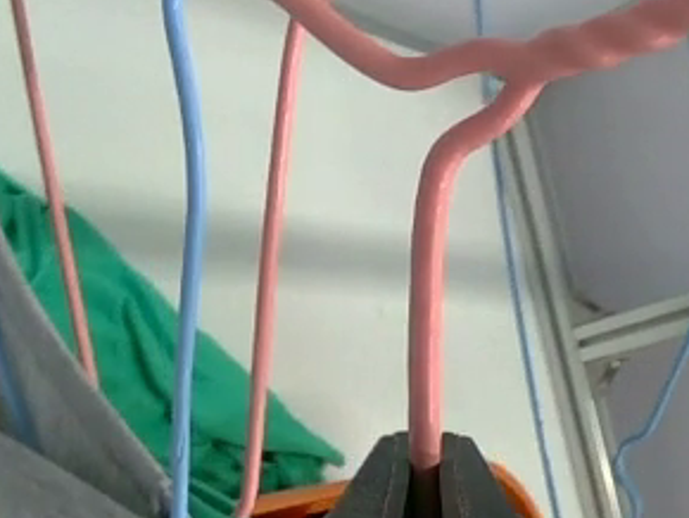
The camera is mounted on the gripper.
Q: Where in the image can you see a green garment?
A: 122,359
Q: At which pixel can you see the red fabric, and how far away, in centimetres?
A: Red fabric not found
